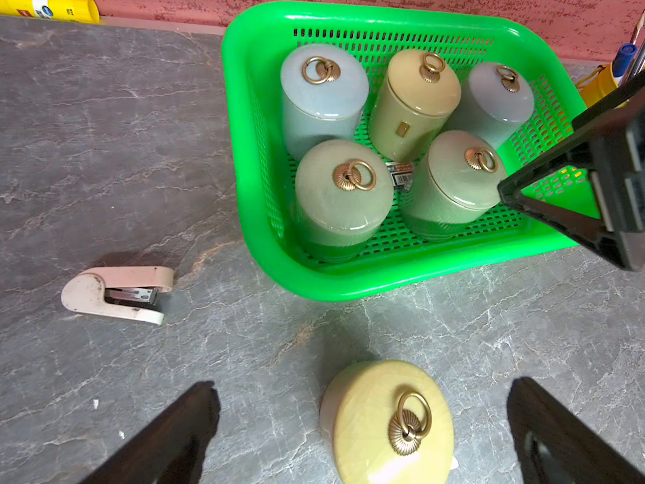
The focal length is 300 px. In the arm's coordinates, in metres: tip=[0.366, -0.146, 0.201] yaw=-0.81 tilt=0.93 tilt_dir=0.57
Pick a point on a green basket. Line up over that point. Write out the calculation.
Green basket: pixel (488, 34)
Going straight down, the gripper lands at: (308, 381)
Offset right in the picture ≈ 0.182 m
Offset up in the picture ≈ 0.350 m
Picture right, in the arm's axes = (cos(yaw), sin(yaw)) = (cos(-0.81), sin(-0.81)) = (0.689, -0.724)
Picture up, in the arm's axes = (-sin(yaw), cos(yaw)) = (0.724, 0.689)
Move = offset right · picture right + offset up · picture up = 0.182 · (0.689, -0.724) + 0.350 · (0.724, 0.689) = (0.379, 0.109) m
Target = tip + move = (0.366, -0.146) + (0.379, 0.109) = (0.745, -0.037) m
Length of the move = √(0.379² + 0.109²) = 0.394 m
Already lined up (within 0.02 m)? 0.394 ≥ 0.02, so no
